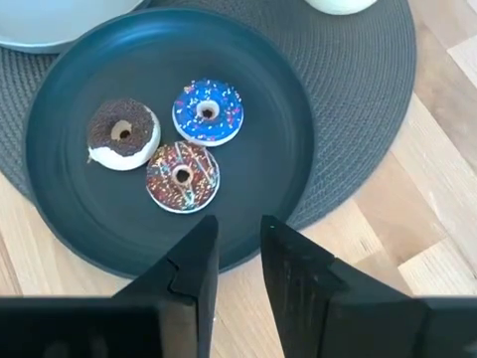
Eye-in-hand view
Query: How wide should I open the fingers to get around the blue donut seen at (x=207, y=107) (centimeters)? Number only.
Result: 4.9
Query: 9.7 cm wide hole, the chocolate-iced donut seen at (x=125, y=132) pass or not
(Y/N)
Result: Y.
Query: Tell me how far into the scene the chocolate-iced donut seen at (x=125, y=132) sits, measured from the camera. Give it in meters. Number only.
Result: 0.221
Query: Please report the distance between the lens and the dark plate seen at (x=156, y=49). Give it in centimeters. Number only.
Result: 24.6
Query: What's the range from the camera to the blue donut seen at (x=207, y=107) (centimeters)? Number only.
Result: 22.8
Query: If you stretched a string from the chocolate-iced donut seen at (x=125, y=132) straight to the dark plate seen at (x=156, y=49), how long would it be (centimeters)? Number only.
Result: 7.4
